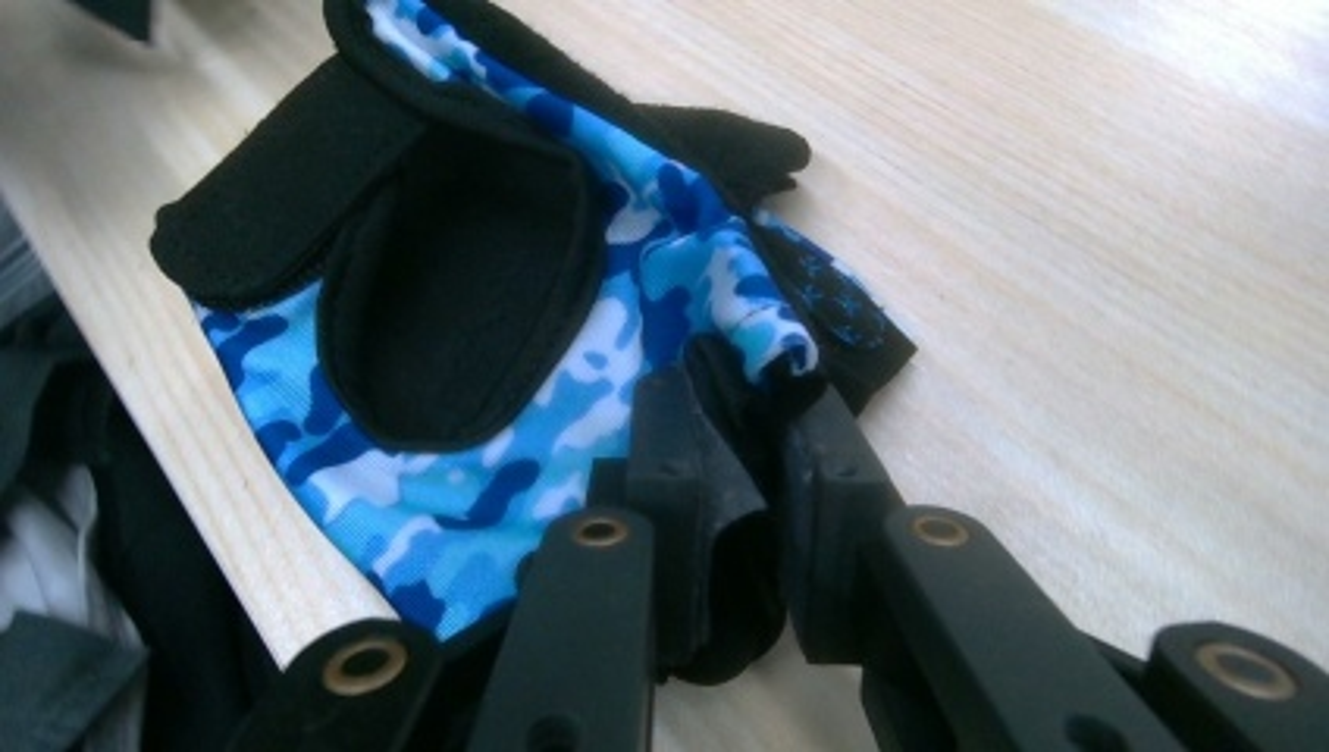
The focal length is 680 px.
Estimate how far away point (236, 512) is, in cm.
12.9
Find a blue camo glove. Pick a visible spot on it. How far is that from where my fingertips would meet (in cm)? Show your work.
Where the fingertips would meet: at (716, 428), depth ≈ 11.2 cm
Blue camo glove: at (459, 249), depth ≈ 9.7 cm
Forward = object depth − fingertip depth = 9.7 − 11.2 = -1.5 cm
Right of the fingertips ≈ -3.8 cm
Down from the fingertips ≈ -2.7 cm
Distance = √(forward² + right² + down²) = √((-1.5)² + (-3.8)² + (-2.7)²) = 4.9 cm
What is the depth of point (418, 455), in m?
0.090
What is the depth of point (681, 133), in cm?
10.0
